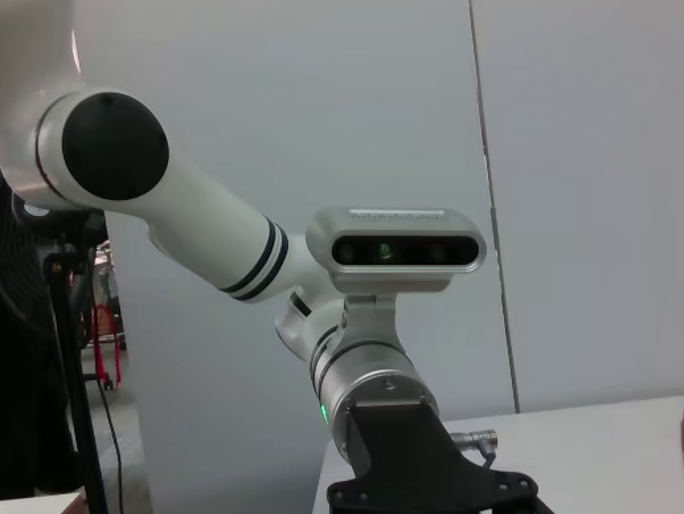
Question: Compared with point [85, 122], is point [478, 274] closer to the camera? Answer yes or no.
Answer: No.

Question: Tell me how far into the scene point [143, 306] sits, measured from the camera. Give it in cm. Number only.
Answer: 91

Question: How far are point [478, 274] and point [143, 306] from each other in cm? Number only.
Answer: 38

